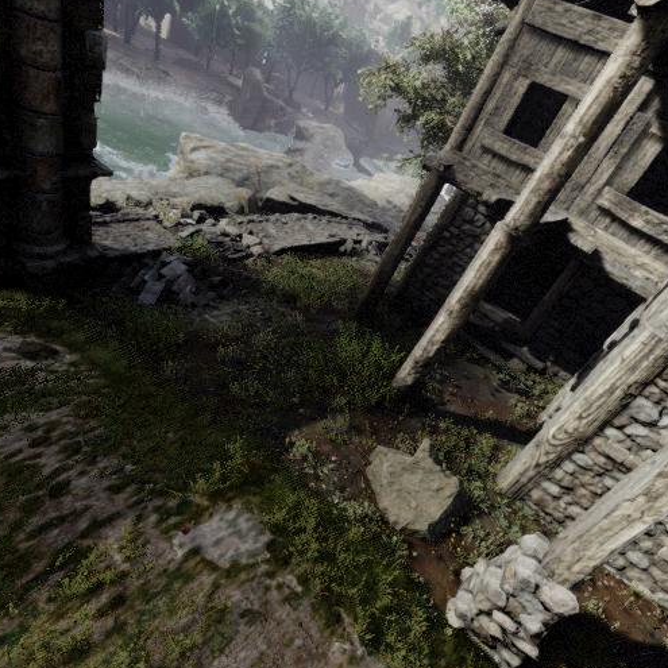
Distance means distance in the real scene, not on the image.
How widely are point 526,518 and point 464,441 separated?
61.0 inches

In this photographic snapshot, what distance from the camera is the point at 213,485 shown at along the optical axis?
499 cm

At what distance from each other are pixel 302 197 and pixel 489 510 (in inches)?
639

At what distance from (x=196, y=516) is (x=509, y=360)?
8.60 metres

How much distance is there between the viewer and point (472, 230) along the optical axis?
35.5ft

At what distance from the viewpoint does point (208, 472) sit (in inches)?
202

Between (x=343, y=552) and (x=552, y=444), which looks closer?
(x=343, y=552)

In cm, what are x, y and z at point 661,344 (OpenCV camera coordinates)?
(376, 12, 482)

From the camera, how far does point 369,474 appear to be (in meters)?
5.98

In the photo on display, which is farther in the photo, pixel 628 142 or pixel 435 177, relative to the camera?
pixel 435 177

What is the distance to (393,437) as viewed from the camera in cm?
687

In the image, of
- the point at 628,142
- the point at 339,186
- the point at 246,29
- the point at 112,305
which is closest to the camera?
the point at 628,142

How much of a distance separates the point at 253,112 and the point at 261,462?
50225mm

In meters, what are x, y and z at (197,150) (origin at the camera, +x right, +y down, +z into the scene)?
(-6.59, -8.93, 21.11)

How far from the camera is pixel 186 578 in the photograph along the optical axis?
404 cm

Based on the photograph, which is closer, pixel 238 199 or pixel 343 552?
pixel 343 552

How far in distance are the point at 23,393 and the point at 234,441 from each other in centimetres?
266

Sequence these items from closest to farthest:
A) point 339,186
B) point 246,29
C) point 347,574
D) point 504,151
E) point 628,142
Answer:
point 347,574 → point 628,142 → point 504,151 → point 339,186 → point 246,29

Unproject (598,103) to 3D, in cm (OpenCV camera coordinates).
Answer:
(303, -264, 481)

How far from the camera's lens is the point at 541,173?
5353mm

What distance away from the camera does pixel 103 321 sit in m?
7.94

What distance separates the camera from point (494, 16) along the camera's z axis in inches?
543

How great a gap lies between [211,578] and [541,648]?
346 cm
